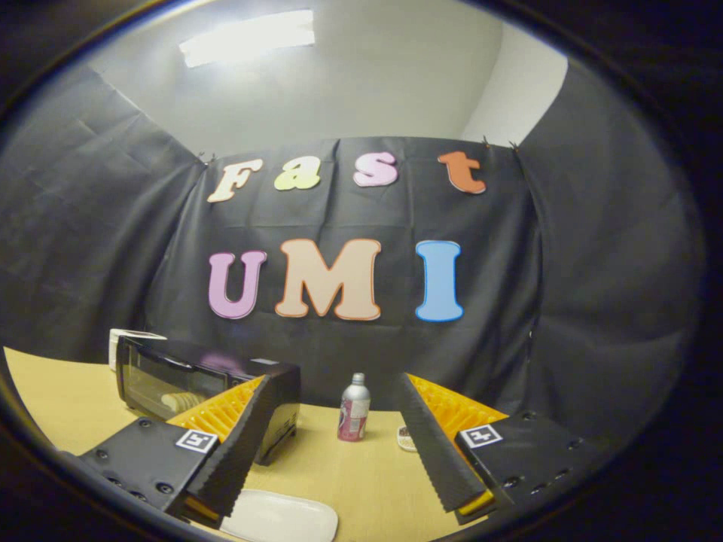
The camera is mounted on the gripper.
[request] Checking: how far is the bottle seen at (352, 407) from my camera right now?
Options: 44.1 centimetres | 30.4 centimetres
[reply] 44.1 centimetres
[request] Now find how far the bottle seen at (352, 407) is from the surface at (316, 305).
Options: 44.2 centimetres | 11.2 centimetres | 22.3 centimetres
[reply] 44.2 centimetres
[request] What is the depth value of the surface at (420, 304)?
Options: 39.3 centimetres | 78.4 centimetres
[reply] 78.4 centimetres
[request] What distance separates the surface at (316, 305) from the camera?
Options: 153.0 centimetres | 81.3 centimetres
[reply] 81.3 centimetres
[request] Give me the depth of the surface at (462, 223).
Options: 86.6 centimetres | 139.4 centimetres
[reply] 86.6 centimetres
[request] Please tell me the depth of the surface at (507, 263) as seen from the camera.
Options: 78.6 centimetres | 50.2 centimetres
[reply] 78.6 centimetres
